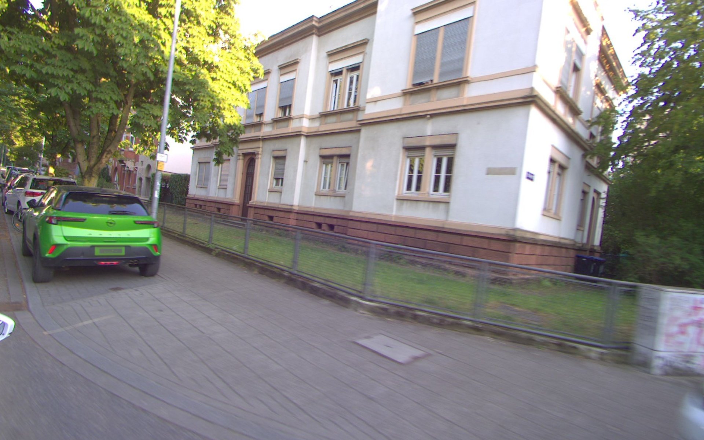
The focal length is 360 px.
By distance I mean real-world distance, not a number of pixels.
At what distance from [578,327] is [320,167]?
12423mm

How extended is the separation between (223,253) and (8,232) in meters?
6.34

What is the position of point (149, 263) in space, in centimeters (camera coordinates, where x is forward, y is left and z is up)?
(657, 370, -59)

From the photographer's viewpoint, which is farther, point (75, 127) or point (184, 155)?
point (184, 155)

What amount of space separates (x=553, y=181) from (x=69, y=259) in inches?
485

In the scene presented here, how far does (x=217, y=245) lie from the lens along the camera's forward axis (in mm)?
9584

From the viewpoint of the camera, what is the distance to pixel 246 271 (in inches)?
309

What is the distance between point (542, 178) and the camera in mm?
10366

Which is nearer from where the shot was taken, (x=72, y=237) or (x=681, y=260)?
(x=72, y=237)

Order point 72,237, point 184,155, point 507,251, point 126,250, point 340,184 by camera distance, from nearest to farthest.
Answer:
point 72,237, point 126,250, point 507,251, point 340,184, point 184,155

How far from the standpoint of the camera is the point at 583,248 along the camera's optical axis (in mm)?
16274

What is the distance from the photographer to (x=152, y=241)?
6380 mm

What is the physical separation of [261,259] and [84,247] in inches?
143

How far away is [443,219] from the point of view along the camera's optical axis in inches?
432

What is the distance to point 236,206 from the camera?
816 inches

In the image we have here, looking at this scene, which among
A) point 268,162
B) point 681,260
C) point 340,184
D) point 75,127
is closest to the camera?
point 681,260

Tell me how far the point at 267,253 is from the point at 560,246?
9.57m

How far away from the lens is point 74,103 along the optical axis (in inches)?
431

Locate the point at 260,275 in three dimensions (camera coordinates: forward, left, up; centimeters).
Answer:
(759, 196, -91)

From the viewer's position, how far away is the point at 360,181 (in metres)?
13.5

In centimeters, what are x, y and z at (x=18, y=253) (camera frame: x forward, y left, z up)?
(744, 689, -47)

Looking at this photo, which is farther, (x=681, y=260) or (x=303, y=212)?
(x=303, y=212)

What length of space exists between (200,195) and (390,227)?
58.1 ft
